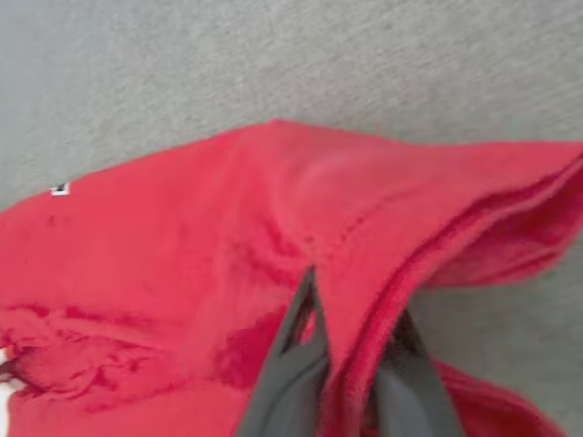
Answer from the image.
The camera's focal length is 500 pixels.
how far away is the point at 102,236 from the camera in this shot 24.5 cm
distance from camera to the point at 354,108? 18.0 cm
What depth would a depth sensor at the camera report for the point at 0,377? 28.6 cm
